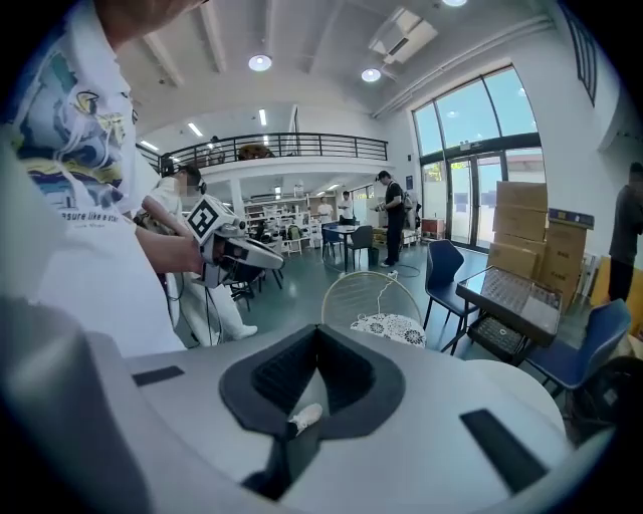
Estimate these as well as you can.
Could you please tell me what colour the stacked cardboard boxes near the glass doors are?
Brown

Along the optical axis, what's the offset from the spot at pixel (408,325) to the spot at pixel (431,252)?
The range offset of the spot at pixel (431,252) beyond the spot at pixel (408,325) is 40.8 cm.

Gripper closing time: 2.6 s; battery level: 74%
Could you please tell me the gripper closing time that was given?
The gripper closing time is 2.6 s.

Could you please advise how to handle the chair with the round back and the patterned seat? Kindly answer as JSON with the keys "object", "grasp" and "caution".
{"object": "round-backed chair", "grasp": "hold it firmly by the rim of the backrest", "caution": "move it slowly and keep clear of the cable hanging near it"}

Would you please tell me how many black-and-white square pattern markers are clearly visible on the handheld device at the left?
One

If you measured straight from the spot at pixel (238,270) to the chair at (387,326) with a ruler, what would you get?
The spot at pixel (238,270) and the chair at (387,326) are 74.1 cm apart.

Check which of the spot at pixel (201,210) and the chair at (387,326) is farther from the camera.
Depth comparison of the spot at pixel (201,210) and the chair at (387,326): the farther is the chair at (387,326).

